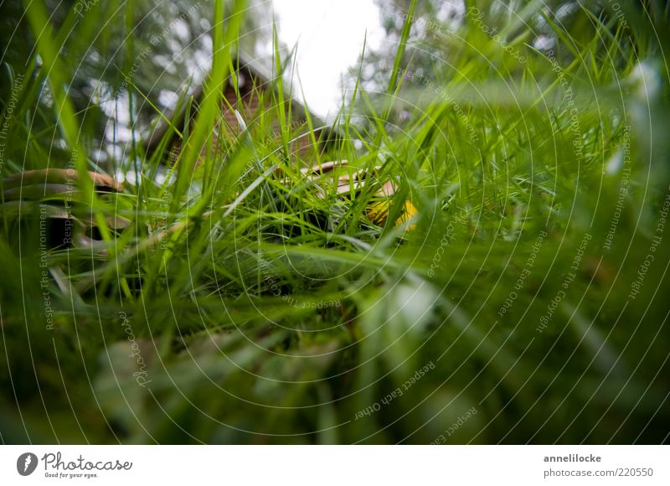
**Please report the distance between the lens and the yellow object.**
37.7 centimeters.

